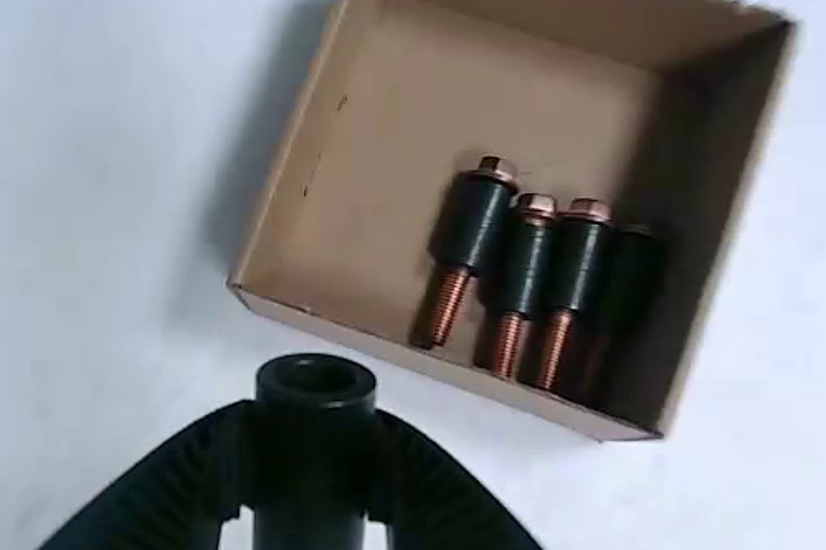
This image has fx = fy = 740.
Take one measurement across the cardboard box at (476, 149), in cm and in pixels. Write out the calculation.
Actual span ≈ 14.9 cm
Endpoints: (304, 88), (728, 240)
Span in pixels = √((728 − 304)² + (240 − 88)²) = 450 px
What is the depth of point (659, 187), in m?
0.293
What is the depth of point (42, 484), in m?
0.292
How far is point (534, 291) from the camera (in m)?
0.276
